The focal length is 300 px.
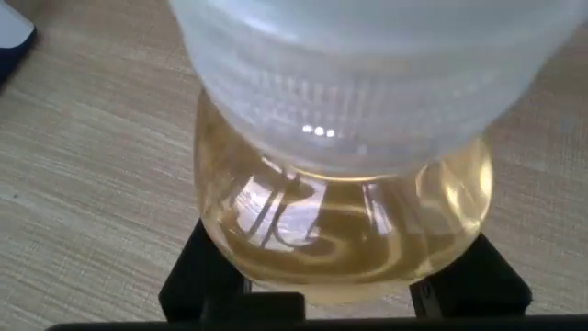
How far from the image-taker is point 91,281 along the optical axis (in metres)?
0.19

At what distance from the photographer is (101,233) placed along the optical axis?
0.670 feet

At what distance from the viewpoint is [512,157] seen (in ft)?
0.73

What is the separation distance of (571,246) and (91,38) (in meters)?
0.41

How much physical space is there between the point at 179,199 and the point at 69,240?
0.08 meters

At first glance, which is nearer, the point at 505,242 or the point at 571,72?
the point at 505,242

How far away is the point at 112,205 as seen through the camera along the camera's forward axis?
0.692 ft

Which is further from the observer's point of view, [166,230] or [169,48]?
[169,48]

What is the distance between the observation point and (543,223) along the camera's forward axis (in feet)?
0.68

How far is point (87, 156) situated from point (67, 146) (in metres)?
0.02

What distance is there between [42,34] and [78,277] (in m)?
0.22

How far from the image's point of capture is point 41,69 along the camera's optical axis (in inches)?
9.91

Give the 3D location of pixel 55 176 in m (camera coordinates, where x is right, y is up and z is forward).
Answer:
(-0.174, -0.009, 0.218)

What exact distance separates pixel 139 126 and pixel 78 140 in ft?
0.15

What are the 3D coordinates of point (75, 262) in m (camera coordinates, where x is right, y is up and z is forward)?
(-0.144, -0.065, 0.198)

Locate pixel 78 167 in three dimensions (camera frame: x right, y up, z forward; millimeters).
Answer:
(-159, -3, 221)

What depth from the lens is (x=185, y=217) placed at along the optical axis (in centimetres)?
20.8

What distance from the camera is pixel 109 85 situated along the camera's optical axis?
24.6 centimetres

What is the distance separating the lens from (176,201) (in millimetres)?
212

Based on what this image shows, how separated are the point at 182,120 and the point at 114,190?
0.07 metres
